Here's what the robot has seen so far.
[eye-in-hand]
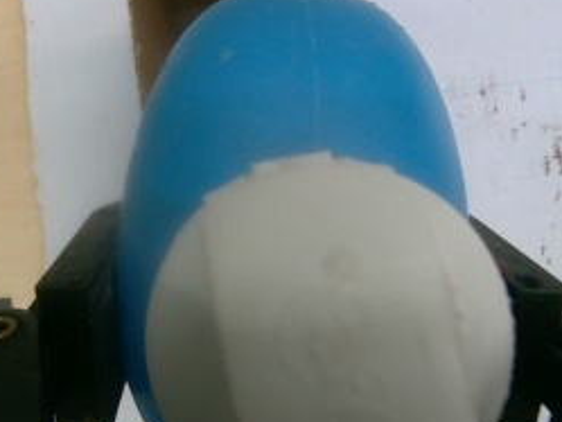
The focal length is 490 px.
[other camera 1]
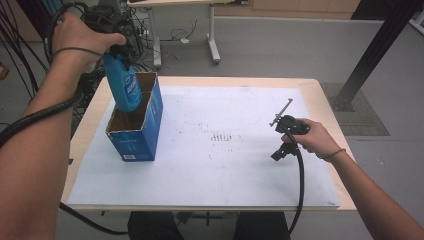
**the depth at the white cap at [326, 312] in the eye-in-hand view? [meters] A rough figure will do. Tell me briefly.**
Somewhere near 0.05 metres.

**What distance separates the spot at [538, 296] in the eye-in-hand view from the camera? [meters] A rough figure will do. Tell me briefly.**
It's 0.07 metres away.

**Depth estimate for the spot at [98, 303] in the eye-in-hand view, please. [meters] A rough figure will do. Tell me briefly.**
0.07 metres or so.

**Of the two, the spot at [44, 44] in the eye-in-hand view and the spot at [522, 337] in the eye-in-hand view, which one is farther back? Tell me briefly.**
The farther one is the spot at [44, 44] in the eye-in-hand view.

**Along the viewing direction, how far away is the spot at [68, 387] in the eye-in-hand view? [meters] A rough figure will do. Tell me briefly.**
0.07 metres from the camera.

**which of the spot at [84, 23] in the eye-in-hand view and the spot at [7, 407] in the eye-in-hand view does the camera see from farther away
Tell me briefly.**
The spot at [84, 23] in the eye-in-hand view, it's more distant.

